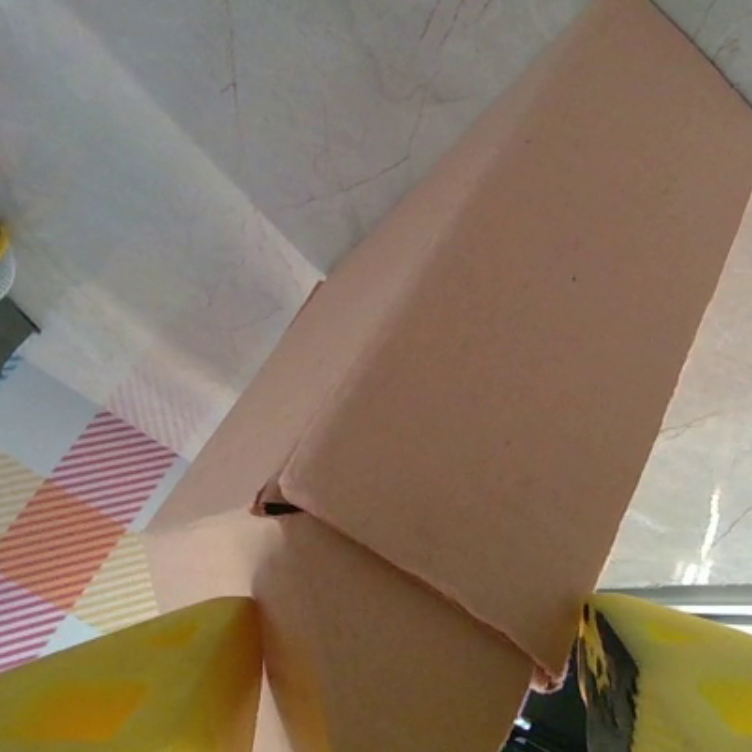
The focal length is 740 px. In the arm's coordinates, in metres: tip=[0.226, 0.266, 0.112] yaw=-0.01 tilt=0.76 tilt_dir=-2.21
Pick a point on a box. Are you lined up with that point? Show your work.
Box: at (548, 314)
Spot straight below the gripper: (419, 631)
Offset right in the picture ≈ -0.003 m
Offset up in the picture ≈ 0.015 m
Picture right, in the arm's axes = (cos(yaw), sin(yaw)) = (cos(-0.01), sin(-0.01)) = (1.000, -0.010)
Picture up, in the arm's axes = (-sin(yaw), cos(yaw)) = (0.010, 1.000)
Move = offset right × picture right + offset up × picture up = -0.003 × (1.000, -0.010) + 0.015 × (0.010, 1.000) = (-0.003, 0.015) m
Goal = tip + move = (0.226, 0.266) + (-0.003, 0.015) = (0.223, 0.281) m
Distance to move = √((-0.003)² + 0.015²) = 0.015 m
Lined up (within 0.02 m)? 0.015 < 0.02, so yes
